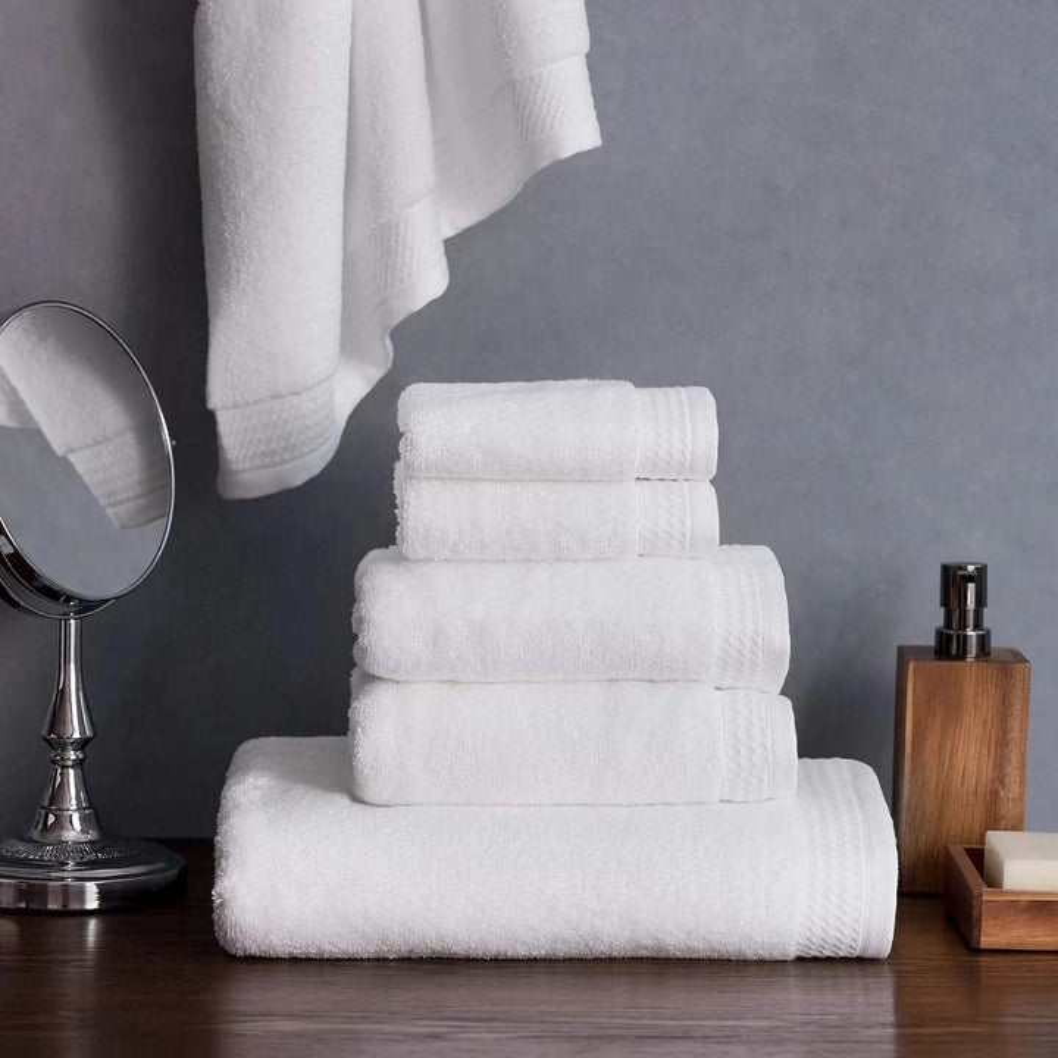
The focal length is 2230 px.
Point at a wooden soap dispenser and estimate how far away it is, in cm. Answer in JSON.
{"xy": [955, 733], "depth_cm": 124.8}
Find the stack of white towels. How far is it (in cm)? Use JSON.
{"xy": [556, 716], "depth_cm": 115.8}
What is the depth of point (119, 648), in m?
1.375
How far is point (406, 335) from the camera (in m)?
1.362
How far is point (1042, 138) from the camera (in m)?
1.349
